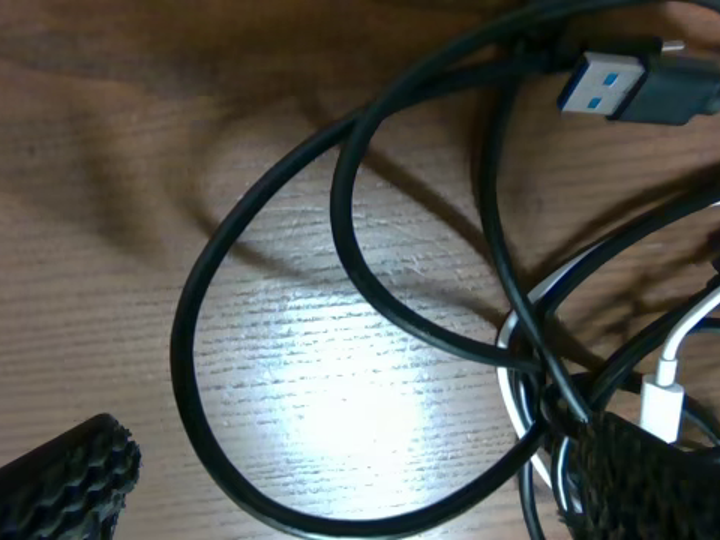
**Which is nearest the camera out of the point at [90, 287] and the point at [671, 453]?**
the point at [671, 453]

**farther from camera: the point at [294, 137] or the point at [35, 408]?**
the point at [35, 408]

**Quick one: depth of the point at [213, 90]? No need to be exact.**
111 millimeters

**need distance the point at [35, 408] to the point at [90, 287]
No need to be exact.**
44 millimeters

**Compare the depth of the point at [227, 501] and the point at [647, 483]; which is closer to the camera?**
the point at [647, 483]

